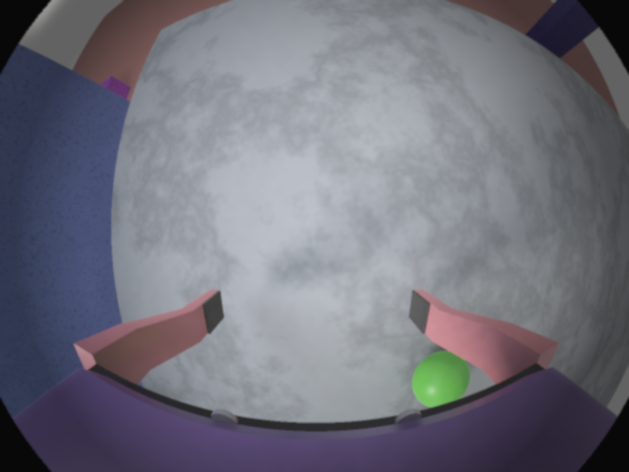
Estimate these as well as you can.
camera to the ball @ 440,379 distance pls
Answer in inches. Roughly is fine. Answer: 4 in
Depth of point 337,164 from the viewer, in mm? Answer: 132 mm
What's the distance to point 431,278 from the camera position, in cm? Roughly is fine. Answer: 13 cm
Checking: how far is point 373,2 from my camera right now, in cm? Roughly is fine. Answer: 12 cm
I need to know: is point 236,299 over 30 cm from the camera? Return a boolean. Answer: false
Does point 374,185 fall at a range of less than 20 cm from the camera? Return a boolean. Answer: true
